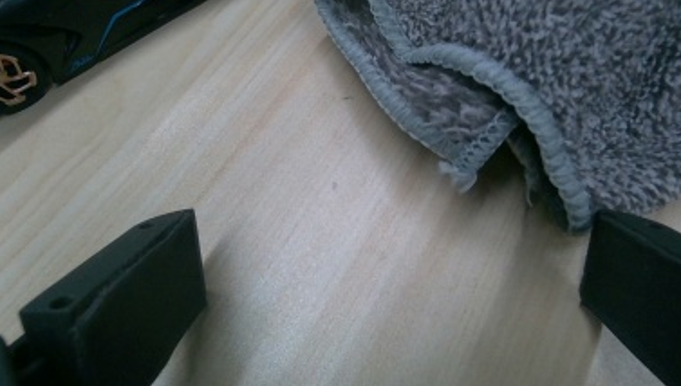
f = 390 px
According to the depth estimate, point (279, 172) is 4 inches from the camera.
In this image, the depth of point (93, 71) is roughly 5 inches.
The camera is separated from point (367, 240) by 4 inches.
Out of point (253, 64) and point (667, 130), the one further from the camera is point (253, 64).
